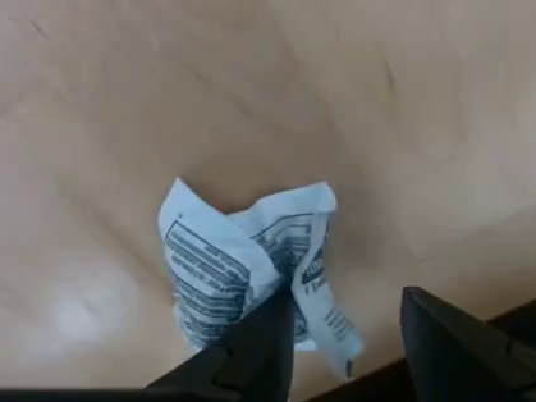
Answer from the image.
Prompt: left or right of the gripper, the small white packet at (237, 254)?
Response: Should be left.

